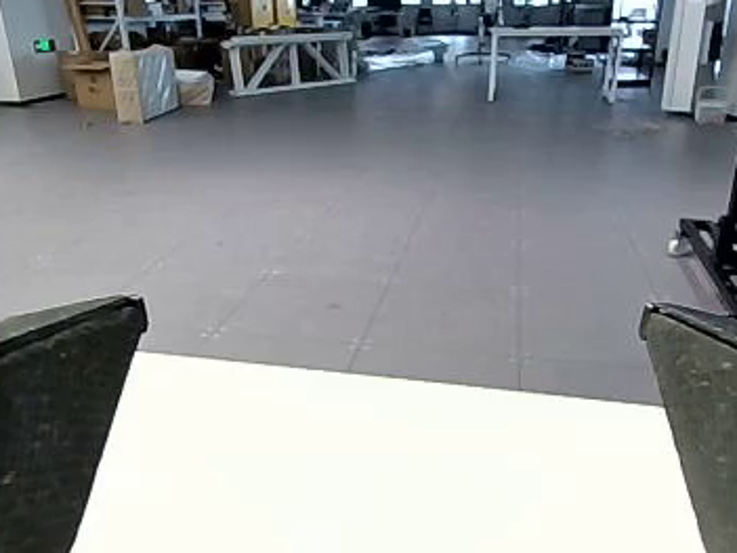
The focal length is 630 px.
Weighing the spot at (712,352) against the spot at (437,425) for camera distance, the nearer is the spot at (712,352).
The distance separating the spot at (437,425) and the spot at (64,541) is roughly 35.0 cm.
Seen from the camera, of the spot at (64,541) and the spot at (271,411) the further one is the spot at (271,411).
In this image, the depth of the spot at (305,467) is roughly 38.5 cm.
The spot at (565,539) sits 32.7 cm from the camera.
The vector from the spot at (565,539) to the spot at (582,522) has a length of 1.6 cm.
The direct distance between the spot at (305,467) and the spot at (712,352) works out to 33.5 cm.
